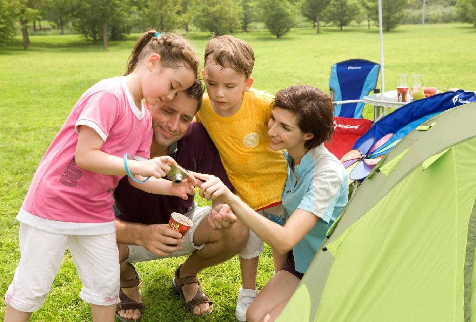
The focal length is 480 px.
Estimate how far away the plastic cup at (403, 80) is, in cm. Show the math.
Edge pixels: (403, 73), (402, 87)
Real span ≈ 16.4 cm
Span in the image = √((403 - 402)² + (87 - 73)²) = 14 px
Distance = focal length · real span / span in the image = 480 · 16.4 / 14 = 562.3 cm
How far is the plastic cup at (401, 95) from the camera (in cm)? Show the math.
Edge pixels: (402, 86), (402, 102)
Real span ≈ 18.0 cm
Span in the image = 102 - 86 = 16 px
Distance = focal length · real span / span in the image = 480 · 18.0 / 16 = 540.0 cm
